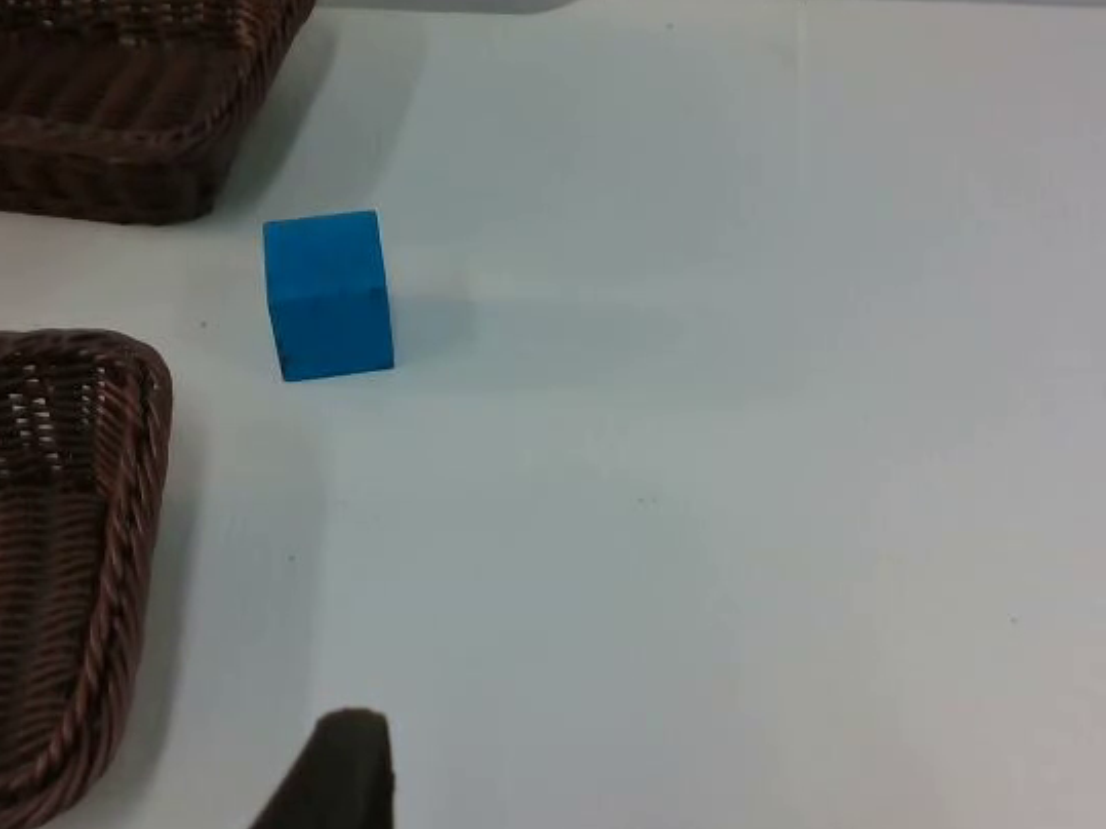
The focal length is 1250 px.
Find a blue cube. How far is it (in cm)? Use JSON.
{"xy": [329, 302], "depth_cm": 50.3}
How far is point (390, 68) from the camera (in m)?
0.686
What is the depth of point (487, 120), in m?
0.652
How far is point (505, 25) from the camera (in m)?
0.708
